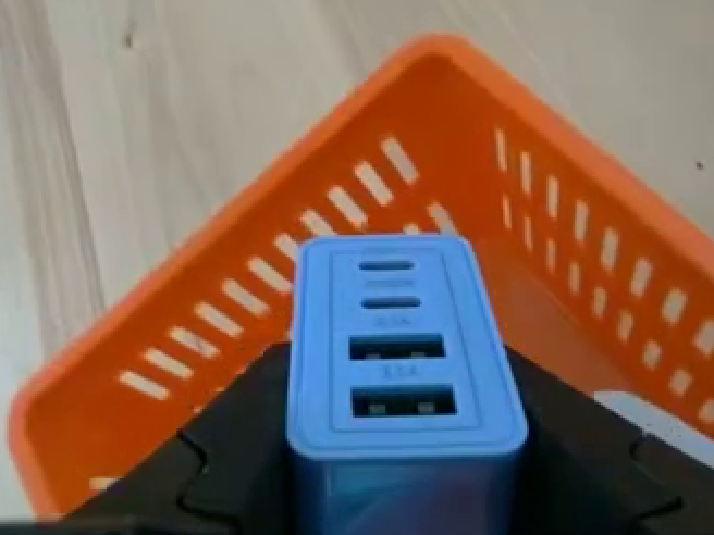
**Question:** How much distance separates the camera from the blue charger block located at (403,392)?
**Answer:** Roughly 8.2 centimetres from the viewpoint.

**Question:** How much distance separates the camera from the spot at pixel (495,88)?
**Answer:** Roughly 12.0 centimetres from the viewpoint.

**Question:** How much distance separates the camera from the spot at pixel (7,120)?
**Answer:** Roughly 25.1 centimetres from the viewpoint.

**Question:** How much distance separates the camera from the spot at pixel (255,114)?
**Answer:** Roughly 21.0 centimetres from the viewpoint.

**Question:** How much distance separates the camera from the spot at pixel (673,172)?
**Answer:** Roughly 16.1 centimetres from the viewpoint.

